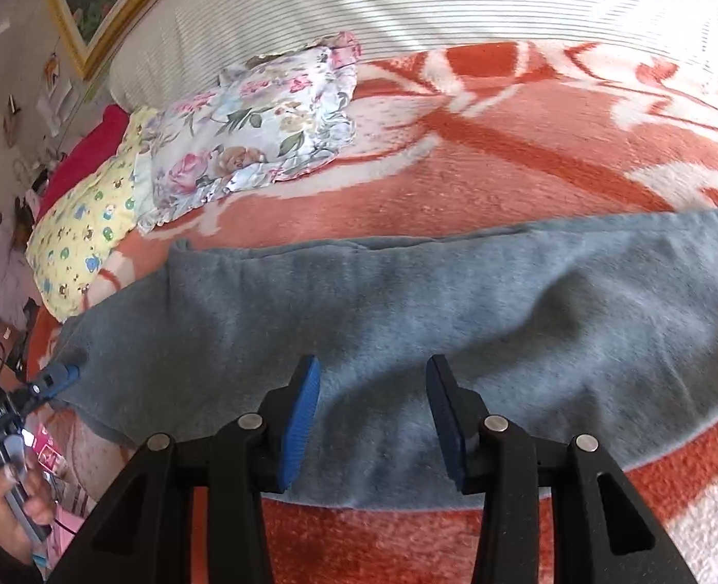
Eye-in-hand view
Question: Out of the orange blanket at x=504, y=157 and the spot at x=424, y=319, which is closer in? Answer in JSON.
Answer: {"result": "spot at x=424, y=319"}

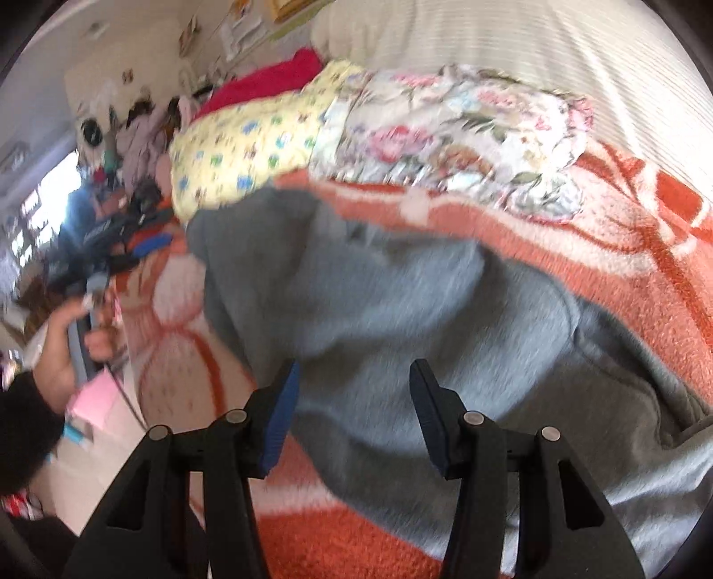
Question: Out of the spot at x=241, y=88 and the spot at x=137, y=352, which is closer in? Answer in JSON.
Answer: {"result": "spot at x=137, y=352"}

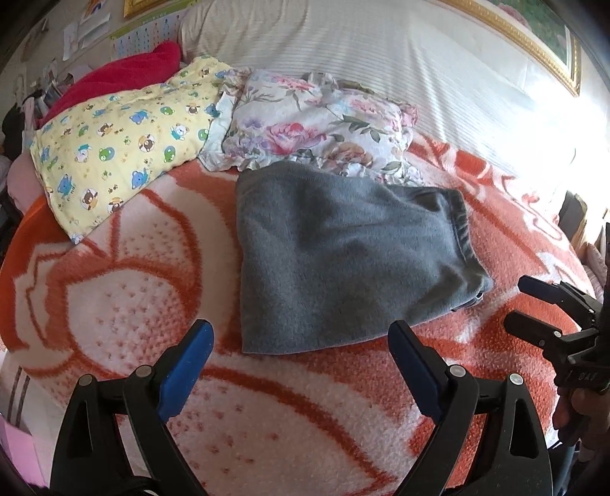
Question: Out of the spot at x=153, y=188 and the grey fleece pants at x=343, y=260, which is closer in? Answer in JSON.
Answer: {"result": "grey fleece pants at x=343, y=260"}

